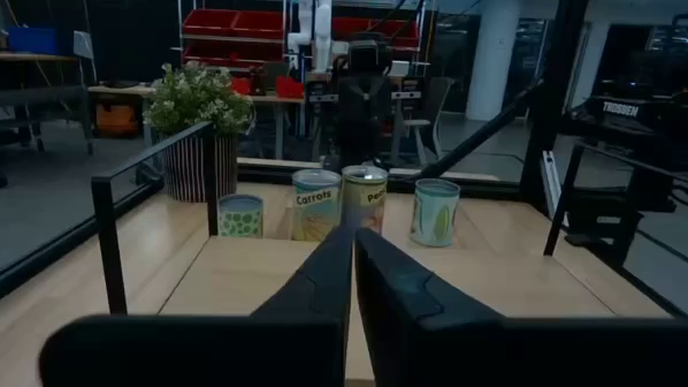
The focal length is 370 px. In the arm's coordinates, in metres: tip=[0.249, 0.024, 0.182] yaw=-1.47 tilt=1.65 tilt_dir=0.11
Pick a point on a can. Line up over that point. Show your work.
Can: at (315, 219)
Going straight down, the gripper lands: below the image
Offset right in the image ≈ -0.016 m
Offset up in the image ≈ 0.388 m
Image right, in the arm's axes = (cos(yaw), sin(yaw)) = (cos(-1.47), sin(-1.47)) = (0.101, -0.995)
Image up, in the arm's axes = (-sin(yaw), cos(yaw)) = (0.995, 0.101)
Move = offset right · image right + offset up · image up = -0.016 · (0.101, -0.995) + 0.388 · (0.995, 0.101) = (0.384, 0.055) m
Target = tip + move = (0.249, 0.024) + (0.384, 0.055) = (0.633, 0.079) m
Distance to move = √(0.384² + 0.055²) = 0.388 m
Lined up to begin with (within 0.02 m)? 0.388 ≥ 0.02, so no
